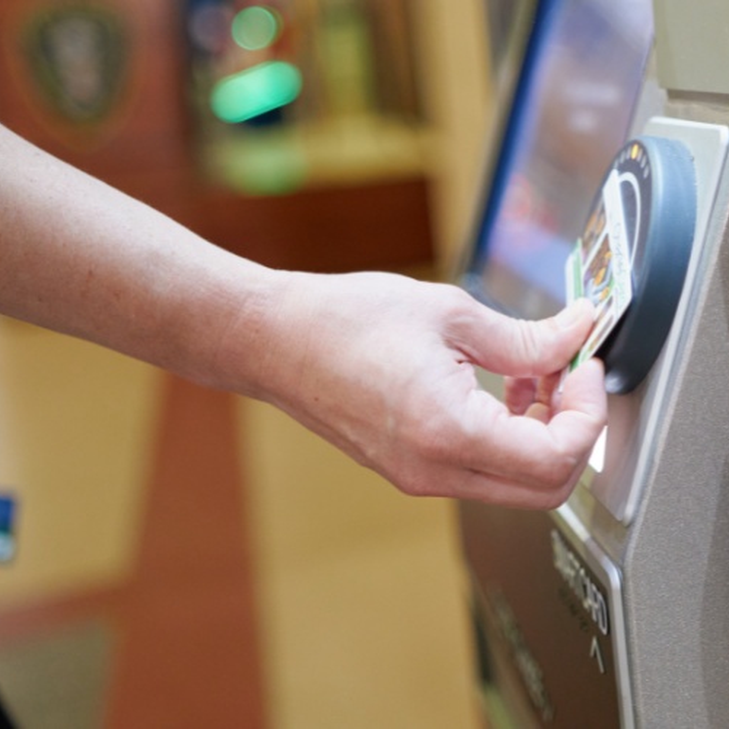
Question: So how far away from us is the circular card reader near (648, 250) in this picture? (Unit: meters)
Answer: Estimated at 0.736 meters.

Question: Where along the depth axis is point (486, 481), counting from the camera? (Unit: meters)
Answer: About 0.738 meters.

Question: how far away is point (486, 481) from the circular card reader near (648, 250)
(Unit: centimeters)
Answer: Roughly 12.2 centimeters.

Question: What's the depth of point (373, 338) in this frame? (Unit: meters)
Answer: 0.745 meters or so.

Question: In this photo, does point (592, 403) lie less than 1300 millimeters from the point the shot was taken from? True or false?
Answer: true

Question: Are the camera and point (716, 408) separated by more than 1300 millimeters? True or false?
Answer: false

